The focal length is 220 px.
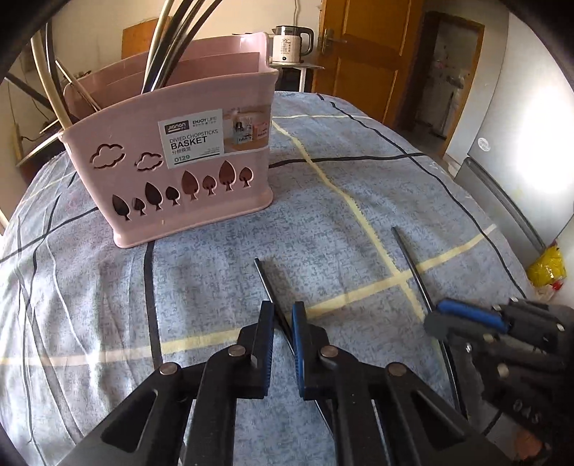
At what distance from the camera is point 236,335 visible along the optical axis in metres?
0.112

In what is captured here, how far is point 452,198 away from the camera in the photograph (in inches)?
8.78

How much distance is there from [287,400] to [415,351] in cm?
8.5

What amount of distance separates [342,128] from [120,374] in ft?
1.282

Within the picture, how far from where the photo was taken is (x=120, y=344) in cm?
9.5

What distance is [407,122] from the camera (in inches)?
100.00

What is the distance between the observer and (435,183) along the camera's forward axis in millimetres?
238

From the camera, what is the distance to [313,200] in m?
0.190

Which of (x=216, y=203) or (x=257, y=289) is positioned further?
(x=216, y=203)

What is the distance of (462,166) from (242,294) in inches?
37.92

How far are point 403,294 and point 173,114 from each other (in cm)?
18.6

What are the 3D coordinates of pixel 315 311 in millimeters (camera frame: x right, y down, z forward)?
(17, 47, 126)

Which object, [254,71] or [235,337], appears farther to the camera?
[254,71]

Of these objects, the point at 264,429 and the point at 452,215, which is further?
the point at 452,215

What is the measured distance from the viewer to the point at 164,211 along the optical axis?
0.148 m

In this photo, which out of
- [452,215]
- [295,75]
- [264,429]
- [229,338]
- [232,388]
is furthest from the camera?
[295,75]

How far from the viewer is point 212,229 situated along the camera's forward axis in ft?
0.529

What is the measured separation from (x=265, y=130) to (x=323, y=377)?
5.61 inches

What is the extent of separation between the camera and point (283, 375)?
10.0 cm

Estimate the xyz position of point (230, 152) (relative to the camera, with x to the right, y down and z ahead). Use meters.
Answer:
(-0.038, -0.054, 0.139)

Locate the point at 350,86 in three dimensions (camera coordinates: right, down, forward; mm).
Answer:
(418, -977, 1187)

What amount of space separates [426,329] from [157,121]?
0.209m

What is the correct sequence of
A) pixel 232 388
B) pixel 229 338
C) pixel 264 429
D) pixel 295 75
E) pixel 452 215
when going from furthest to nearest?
pixel 295 75 > pixel 452 215 > pixel 229 338 > pixel 264 429 > pixel 232 388
